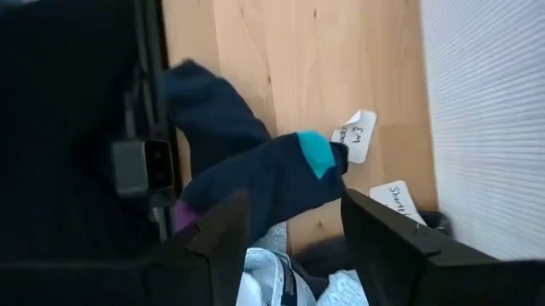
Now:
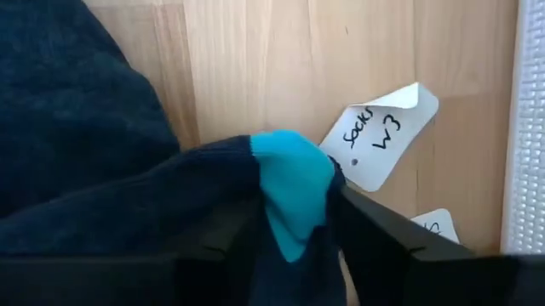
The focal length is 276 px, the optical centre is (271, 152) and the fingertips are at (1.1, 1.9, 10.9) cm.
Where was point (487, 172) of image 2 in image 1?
[423, 162]
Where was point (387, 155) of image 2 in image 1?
[362, 145]
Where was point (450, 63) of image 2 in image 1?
[394, 107]
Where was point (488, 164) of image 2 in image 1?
[423, 157]
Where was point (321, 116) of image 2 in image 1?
[325, 128]
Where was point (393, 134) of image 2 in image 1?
[360, 135]
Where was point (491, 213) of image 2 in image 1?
[430, 185]
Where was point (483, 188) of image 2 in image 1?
[423, 171]
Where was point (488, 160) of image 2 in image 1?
[422, 155]
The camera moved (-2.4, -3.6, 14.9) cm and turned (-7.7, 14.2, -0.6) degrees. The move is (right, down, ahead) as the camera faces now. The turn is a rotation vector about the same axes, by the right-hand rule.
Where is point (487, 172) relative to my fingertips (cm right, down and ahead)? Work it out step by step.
Same point in image 1: (423, 162)
Lens distortion: small
With the camera's turn undone = (423, 162) rotated by (7.7, -14.2, 0.6) degrees = (344, 127)
Parallax in x = 344 - 487 = -143 px
Pixels from centre = 344 - 271 = 73 px
Depth = (focal length * move right - pixels from centre * move ahead) / parallax = (276 * (-2.4) - 73 * 14.9) / (-143) = (-662.4 - 1087.7) / (-143) = -1750.1 / (-143) = 12.2 cm
Right of the camera: about 9.7 cm
Down from the camera: about 0.9 cm
Offset = (right, down, depth) - fingertips = (9.7, 0.9, 12.2) - (1.1, 1.9, 10.9) = (8.6, -1.0, 1.3) cm
If I closed now, would that point be between the fingertips? no
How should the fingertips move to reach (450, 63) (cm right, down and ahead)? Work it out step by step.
Same point in image 1: (394, 107)
Lens distortion: small
With the camera's turn undone = (394, 107) rotated by (7.7, -14.2, 0.6) degrees = (322, 73)
Parallax in x = 322 - 450 = -128 px
Pixels from centre = 322 - 271 = 51 px
Depth = (focal length * move right - pixels from centre * move ahead) / parallax = (276 * (-2.4) - 51 * 14.9) / (-128) = (-662.4 - 759.9) / (-128) = -1422.3 / (-128) = 11.1 cm
Right of the camera = (x - centre x) * depth / focal length = (450 - 271) * 11.1 / 276 = 7.2 cm
Down from the camera = (y - centre y) * depth / focal length = (63 - 152) * 11.1 / 276 = -3.6 cm
Offset = (right, down, depth) - fingertips = (7.2, -3.6, 11.1) - (1.1, 1.9, 10.9) = (6.1, -5.5, 0.2) cm
If I closed now, would that point be between the fingertips? no
